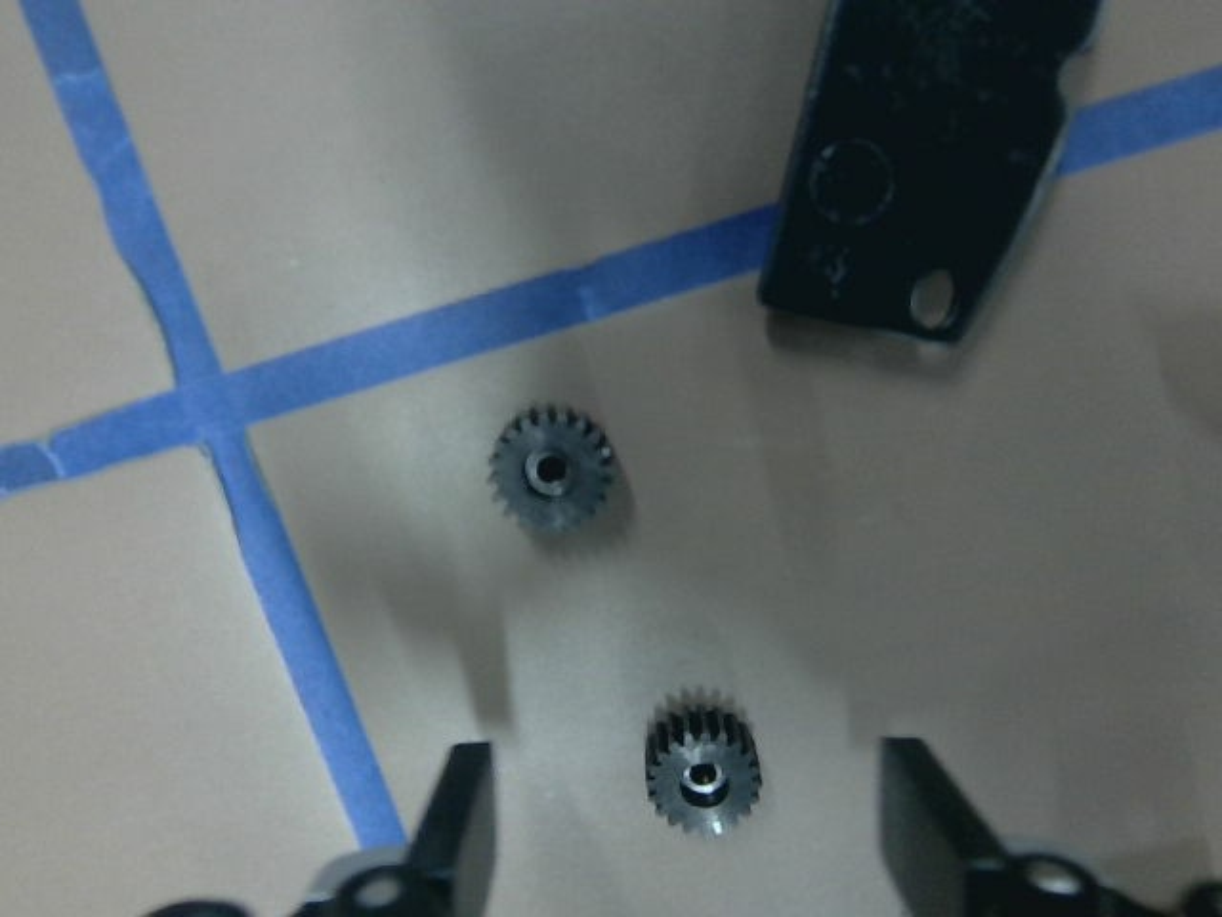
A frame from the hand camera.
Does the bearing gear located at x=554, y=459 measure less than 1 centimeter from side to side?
No
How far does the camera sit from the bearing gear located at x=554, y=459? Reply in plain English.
It's roughly 15.4 centimeters from the lens.
